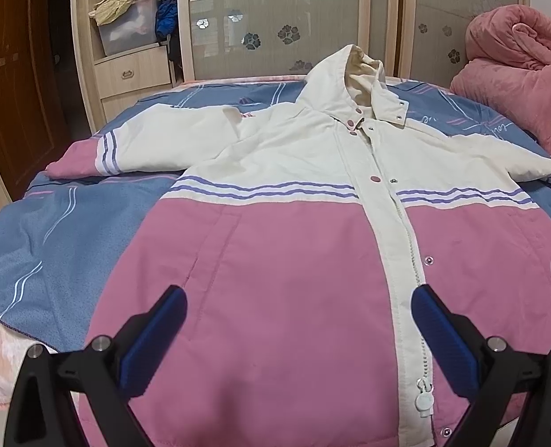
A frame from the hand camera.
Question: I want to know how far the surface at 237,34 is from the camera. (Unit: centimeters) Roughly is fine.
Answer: The surface at 237,34 lies at roughly 95 cm from the camera.

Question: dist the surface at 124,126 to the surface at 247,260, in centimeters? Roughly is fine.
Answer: The vector from the surface at 124,126 to the surface at 247,260 has a length of 47 cm.

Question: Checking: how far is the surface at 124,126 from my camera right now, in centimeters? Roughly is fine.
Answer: From the viewpoint of this photo, the surface at 124,126 is 50 cm away.

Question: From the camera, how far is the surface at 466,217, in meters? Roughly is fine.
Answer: Measured from the camera, the surface at 466,217 is 0.27 m away.

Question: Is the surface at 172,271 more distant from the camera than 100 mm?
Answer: yes

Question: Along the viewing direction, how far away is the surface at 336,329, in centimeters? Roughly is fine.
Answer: From the viewpoint of this photo, the surface at 336,329 is 19 cm away.

